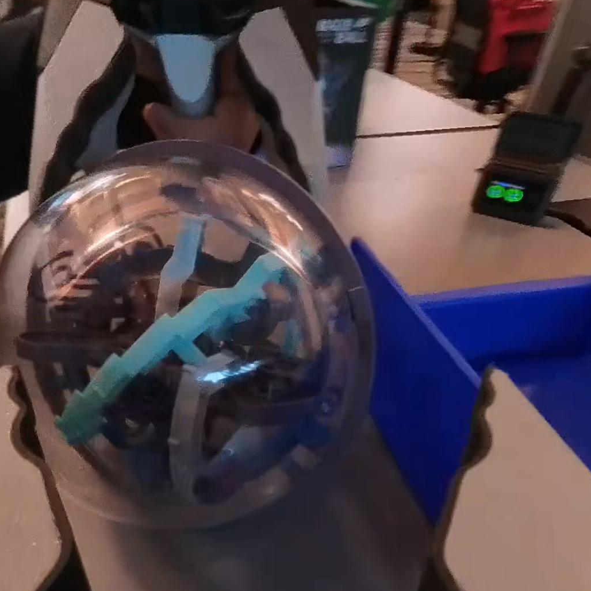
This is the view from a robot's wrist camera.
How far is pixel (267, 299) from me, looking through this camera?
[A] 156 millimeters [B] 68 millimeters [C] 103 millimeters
A
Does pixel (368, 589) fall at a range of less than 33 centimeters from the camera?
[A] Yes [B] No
A
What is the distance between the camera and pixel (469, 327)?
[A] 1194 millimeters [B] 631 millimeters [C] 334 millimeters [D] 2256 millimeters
C
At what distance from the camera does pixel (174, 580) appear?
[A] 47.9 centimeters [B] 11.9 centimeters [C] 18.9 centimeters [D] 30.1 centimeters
C
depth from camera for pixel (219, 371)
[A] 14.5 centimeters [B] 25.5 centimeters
A
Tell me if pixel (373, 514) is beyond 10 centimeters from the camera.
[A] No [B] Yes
B
